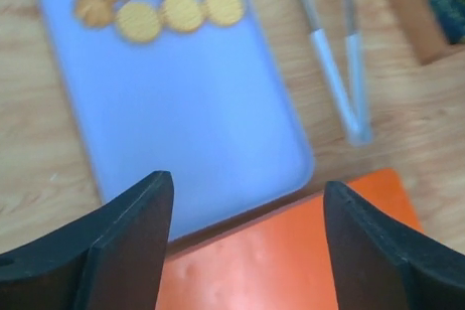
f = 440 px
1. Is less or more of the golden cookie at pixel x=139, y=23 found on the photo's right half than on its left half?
Less.
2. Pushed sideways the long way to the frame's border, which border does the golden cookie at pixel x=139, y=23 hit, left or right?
Right.
